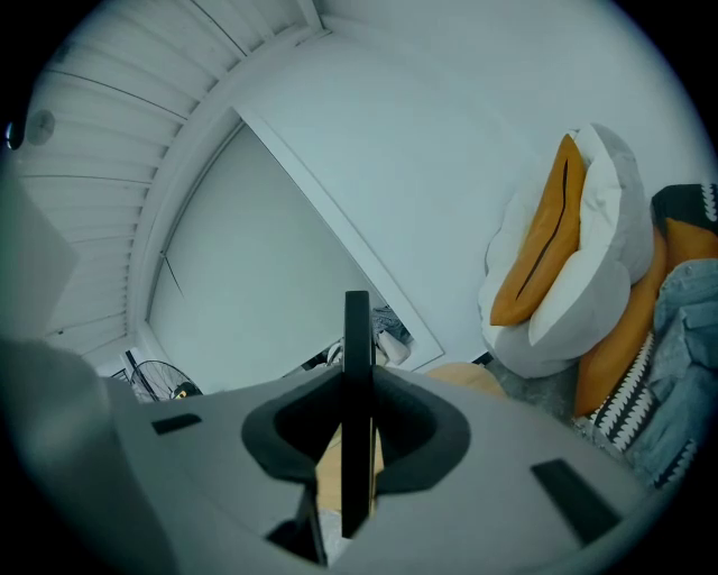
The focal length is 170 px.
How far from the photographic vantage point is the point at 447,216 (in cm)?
73.8

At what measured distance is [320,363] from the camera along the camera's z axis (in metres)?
1.351

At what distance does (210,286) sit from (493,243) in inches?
83.64

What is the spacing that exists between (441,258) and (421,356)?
0.559 meters

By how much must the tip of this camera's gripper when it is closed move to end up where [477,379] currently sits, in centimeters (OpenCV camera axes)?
(40.2, 25.7, 34.4)

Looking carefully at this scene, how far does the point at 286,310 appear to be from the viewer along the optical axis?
1218 millimetres

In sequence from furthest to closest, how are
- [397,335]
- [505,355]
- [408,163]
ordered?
[397,335], [408,163], [505,355]

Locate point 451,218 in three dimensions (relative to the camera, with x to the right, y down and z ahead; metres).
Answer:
(0.458, -0.330, 0.736)

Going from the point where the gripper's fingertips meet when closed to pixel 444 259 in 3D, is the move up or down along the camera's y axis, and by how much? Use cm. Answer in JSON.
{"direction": "up", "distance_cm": 18.1}

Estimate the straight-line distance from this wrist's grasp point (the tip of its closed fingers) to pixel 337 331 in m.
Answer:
1.161

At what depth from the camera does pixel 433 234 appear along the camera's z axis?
2.514ft

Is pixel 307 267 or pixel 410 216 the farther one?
pixel 307 267

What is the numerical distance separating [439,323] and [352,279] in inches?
23.93

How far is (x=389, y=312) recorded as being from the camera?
1006mm

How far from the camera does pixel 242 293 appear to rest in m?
1.229

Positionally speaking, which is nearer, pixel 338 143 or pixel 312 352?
pixel 338 143

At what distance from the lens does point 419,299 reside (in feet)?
2.762

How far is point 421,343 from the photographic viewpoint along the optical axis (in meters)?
0.887

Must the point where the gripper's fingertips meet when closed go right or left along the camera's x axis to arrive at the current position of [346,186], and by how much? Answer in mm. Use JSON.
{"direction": "left", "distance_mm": 54}

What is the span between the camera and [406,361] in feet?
3.030

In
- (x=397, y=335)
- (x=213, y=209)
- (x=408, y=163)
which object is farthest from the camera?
(x=213, y=209)

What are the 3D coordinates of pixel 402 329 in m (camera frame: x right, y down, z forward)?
(0.273, 0.273, 1.014)

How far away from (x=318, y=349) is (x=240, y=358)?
862 millimetres

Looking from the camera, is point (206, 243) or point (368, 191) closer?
point (368, 191)

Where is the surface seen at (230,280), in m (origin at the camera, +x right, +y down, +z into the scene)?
(-1.071, -0.046, 1.221)

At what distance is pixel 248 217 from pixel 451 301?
148.5 cm

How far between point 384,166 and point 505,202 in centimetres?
66.4
